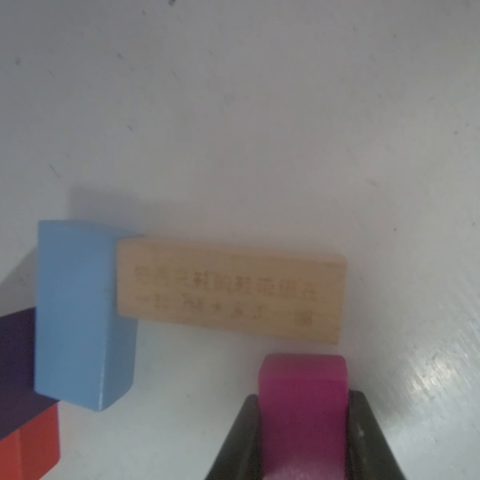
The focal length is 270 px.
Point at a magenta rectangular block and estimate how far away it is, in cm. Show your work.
Position in the image: (302, 398)
Edge pixels: (260, 415), (346, 417)
Apparent size = sqrt((346 - 260)^2 + (417 - 415)^2) = 86 px
Physical size ≈ 2.5 cm
Depth = focal length * physical size / apparent size = 270 * 2.5 / 86 = 7.8 cm
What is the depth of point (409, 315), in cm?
8.8
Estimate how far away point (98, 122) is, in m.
0.094
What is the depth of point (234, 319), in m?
0.079
